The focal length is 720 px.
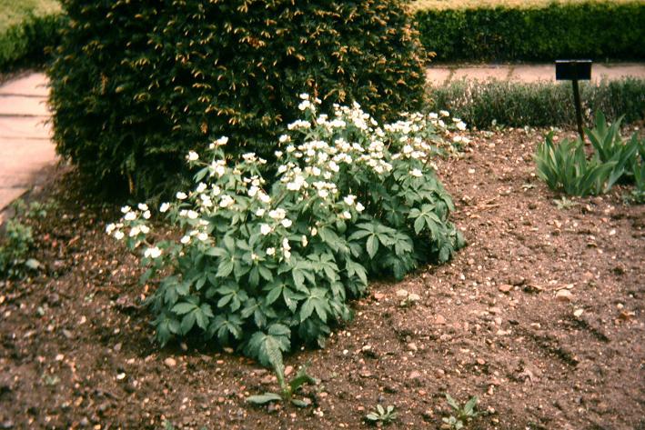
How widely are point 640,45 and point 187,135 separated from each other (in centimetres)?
545

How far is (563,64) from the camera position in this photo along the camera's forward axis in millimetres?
4754

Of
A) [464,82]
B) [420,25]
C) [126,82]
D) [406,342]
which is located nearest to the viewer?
[406,342]

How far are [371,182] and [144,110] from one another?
1.49 metres

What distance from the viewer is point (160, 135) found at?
14.5ft

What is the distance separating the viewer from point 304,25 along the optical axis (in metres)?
4.48

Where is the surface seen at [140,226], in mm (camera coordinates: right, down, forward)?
(-884, 57, 3479)

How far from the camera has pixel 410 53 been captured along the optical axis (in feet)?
16.6

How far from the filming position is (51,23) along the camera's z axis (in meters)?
8.13

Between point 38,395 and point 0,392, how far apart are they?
0.19m

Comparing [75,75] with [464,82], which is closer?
[75,75]

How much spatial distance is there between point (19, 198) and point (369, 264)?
2.47 metres

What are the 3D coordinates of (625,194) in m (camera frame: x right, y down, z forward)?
(1.94, -0.13, 4.59)

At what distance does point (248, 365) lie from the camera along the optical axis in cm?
350

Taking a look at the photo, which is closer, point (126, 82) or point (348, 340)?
point (348, 340)

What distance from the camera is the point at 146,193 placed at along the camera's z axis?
4531 mm

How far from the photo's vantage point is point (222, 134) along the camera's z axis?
445 centimetres

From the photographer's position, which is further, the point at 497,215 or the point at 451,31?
the point at 451,31

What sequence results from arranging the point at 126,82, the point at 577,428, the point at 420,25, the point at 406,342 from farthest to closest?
the point at 420,25, the point at 126,82, the point at 406,342, the point at 577,428

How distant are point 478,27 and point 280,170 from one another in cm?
472

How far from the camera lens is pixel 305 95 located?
4215 millimetres

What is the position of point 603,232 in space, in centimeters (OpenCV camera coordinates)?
(166, 10, 424)

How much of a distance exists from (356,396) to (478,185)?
2192 millimetres
